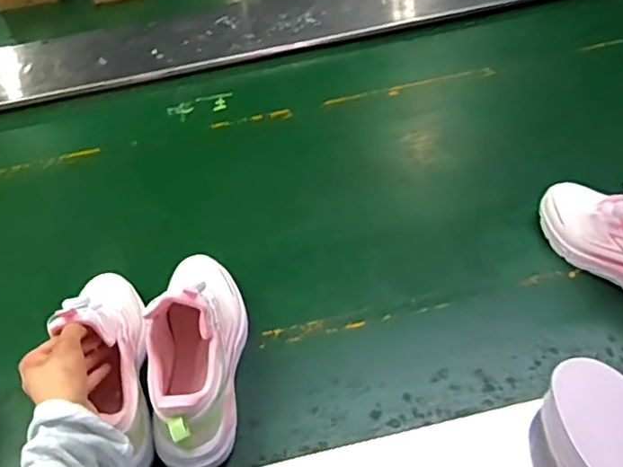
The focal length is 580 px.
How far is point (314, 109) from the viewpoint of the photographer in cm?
104.1

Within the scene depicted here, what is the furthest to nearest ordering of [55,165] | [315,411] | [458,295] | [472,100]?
[472,100], [55,165], [458,295], [315,411]

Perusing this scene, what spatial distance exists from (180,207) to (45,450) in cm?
51.3

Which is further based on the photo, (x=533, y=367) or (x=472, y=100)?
(x=472, y=100)

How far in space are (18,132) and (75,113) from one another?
108 millimetres

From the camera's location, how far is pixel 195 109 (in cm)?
104.5

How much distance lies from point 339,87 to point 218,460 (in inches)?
28.33

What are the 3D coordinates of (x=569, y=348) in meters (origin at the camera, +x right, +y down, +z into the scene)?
(0.275, 0.126, 0.697)

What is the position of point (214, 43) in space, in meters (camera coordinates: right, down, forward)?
(-0.201, -0.382, 1.148)

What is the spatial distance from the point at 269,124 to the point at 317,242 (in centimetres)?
28.1

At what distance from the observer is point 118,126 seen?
1007 mm

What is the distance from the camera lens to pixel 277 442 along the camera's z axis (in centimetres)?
61.4

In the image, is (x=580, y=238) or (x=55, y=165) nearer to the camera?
(x=580, y=238)

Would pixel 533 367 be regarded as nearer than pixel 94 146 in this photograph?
Yes

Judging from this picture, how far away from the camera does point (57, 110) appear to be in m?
1.02

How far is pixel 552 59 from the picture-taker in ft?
4.07

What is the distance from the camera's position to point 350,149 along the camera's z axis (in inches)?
38.34

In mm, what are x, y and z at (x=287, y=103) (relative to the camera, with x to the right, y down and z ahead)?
(-51, -235, 1050)

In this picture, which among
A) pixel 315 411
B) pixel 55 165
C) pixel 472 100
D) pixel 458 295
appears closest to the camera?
pixel 315 411

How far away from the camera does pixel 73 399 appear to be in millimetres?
467

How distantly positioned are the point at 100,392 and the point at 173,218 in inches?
15.06

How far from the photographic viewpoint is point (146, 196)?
91.5 cm
